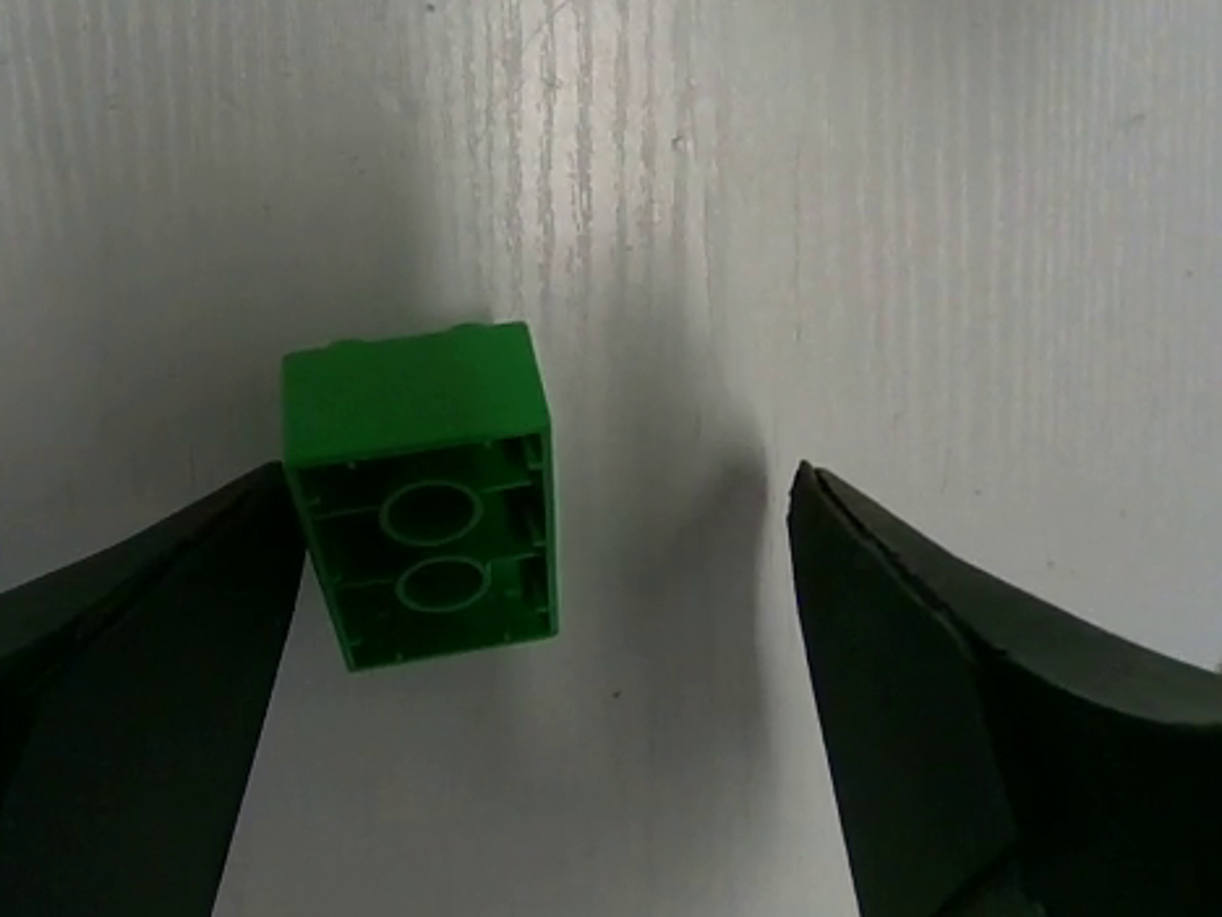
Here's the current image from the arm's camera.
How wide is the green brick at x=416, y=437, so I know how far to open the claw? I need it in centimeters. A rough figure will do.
In reality, the green brick at x=416, y=437 is 3 cm wide.
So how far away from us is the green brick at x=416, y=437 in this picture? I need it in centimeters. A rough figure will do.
The camera's distance to the green brick at x=416, y=437 comes out to 12 cm.
